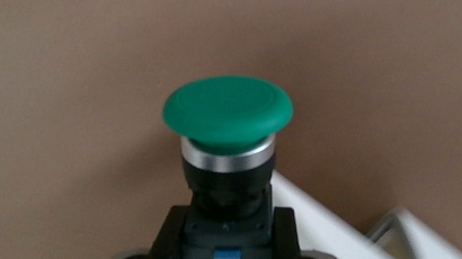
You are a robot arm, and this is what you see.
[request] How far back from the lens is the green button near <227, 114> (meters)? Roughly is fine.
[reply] 0.14 m
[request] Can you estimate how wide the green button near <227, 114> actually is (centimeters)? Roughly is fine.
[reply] 4 cm
